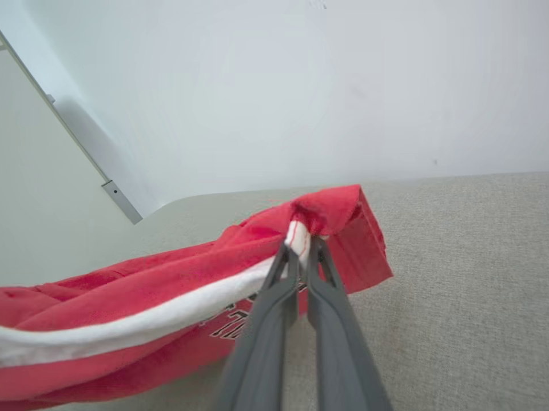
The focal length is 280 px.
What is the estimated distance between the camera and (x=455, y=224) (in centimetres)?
23.8

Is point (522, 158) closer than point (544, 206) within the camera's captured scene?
No

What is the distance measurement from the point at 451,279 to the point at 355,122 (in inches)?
17.80

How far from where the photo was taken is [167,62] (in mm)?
759

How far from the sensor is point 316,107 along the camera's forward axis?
0.609 meters

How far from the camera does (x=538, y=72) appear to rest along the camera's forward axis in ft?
1.209

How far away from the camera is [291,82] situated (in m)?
0.606

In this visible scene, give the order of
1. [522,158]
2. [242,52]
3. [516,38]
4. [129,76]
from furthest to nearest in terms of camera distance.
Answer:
1. [129,76]
2. [242,52]
3. [522,158]
4. [516,38]

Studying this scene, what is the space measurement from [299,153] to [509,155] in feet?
1.454

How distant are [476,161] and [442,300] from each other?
1.432 ft

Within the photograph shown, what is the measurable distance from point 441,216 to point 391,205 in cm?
5.6

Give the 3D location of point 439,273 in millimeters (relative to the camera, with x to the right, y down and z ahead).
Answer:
(125, 53, 202)

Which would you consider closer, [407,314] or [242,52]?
[407,314]

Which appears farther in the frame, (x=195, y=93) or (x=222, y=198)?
(x=195, y=93)

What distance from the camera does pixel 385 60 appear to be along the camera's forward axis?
479mm

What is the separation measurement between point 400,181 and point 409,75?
25.6 cm

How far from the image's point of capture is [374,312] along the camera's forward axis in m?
0.198

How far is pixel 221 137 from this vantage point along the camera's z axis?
78.5 cm

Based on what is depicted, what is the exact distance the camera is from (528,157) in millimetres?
441

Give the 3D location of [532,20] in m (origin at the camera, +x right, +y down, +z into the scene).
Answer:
(0.359, -0.261, 0.340)

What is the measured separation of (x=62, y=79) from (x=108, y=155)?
28.9 centimetres

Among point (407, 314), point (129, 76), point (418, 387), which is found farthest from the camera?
point (129, 76)

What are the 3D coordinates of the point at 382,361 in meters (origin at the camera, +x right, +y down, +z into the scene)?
(0.068, 0.099, 0.170)
